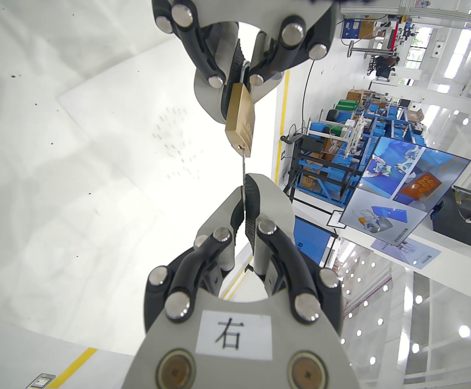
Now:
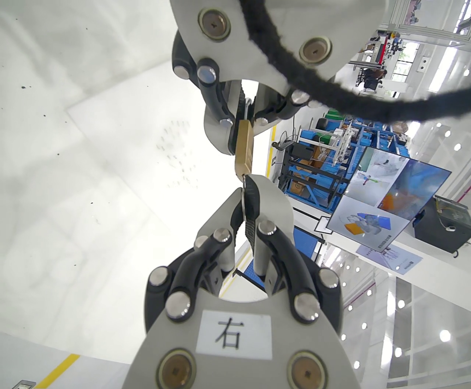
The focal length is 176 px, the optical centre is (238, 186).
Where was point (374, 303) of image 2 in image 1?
[391, 298]
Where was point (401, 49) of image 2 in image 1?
[413, 34]
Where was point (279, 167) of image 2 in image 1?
[289, 161]
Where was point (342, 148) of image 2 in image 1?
[354, 139]
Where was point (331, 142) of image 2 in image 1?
[342, 133]
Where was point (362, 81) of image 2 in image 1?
[373, 70]
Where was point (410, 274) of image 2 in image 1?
[428, 268]
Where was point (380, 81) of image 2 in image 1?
[393, 68]
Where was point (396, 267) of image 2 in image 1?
[413, 261]
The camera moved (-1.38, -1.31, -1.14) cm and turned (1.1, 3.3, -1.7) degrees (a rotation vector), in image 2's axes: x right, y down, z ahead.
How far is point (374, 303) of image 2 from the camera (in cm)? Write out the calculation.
Same point in image 1: (391, 298)
Lens distortion: too large to triangulate
Depth by eye ≈ 553.3 cm
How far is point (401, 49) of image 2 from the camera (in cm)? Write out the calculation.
Same point in image 1: (413, 34)
Lens distortion: too large to triangulate
Depth by eye ≈ 454.7 cm
